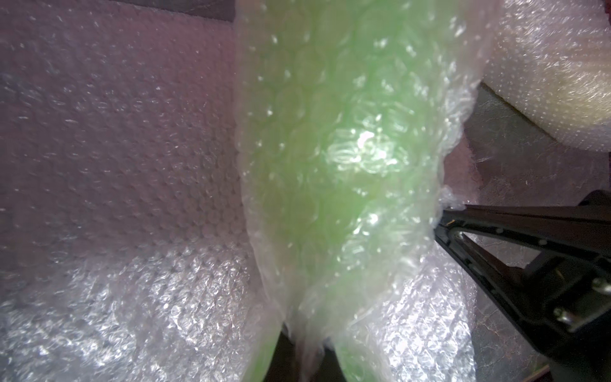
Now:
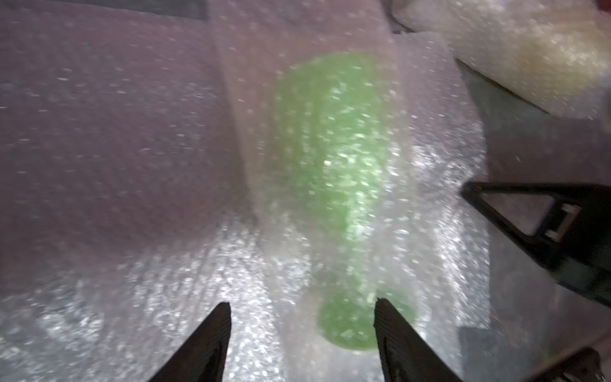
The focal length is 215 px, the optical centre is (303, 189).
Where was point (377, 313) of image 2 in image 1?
on the gripper
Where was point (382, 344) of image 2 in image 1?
on the gripper
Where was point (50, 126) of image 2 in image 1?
[75, 138]
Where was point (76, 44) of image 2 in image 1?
[105, 46]
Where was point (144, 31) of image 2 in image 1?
[179, 36]
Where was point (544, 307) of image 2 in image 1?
hidden
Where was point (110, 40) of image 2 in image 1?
[143, 43]
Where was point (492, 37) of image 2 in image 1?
[523, 67]
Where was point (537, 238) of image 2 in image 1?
moved
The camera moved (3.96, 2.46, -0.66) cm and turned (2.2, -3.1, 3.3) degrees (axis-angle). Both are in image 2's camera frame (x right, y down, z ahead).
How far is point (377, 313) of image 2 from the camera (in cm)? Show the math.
In image 1: it moves with the camera, so can't triangulate
Estimated depth ≈ 9.2 cm
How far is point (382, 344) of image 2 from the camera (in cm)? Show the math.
In image 1: it moves with the camera, so can't triangulate
Estimated depth ≈ 8.7 cm
